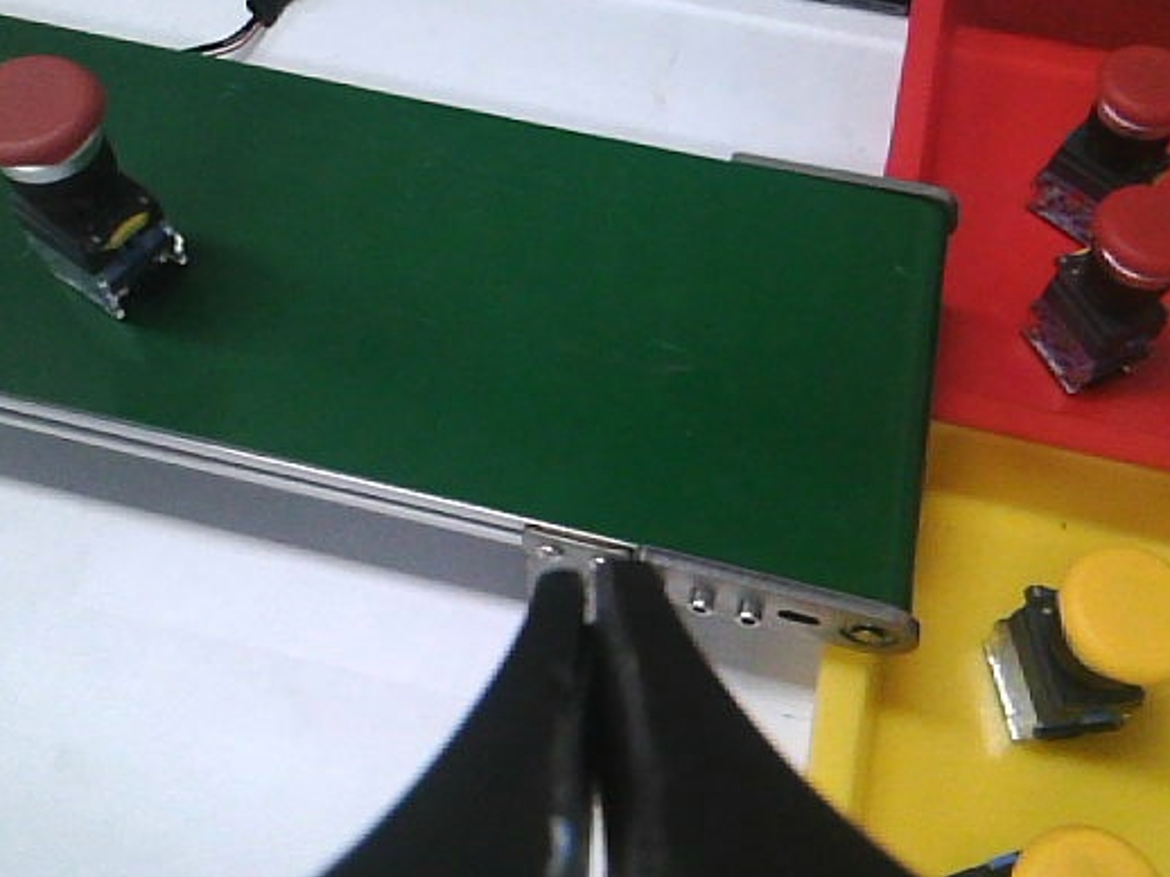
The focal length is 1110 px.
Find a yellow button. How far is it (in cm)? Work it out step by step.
Position in the image: (1134, 624)
Opposite edges: (1116, 548), (1150, 684)
Apparent span = √((1150 - 1116)² + (684 - 548)²) = 140 px
True span ≈ 3.5 cm
Depth = focal length · true span / apparent span = 1110 · 3.5 / 140 = 27.8 cm
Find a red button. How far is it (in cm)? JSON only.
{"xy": [32, 109], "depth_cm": 30.2}
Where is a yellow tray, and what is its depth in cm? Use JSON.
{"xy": [915, 758], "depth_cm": 34.6}
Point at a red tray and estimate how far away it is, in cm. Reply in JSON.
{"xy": [1015, 23], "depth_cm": 51.0}
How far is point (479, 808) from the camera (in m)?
0.071
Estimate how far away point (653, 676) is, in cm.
8.8
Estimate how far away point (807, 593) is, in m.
0.304
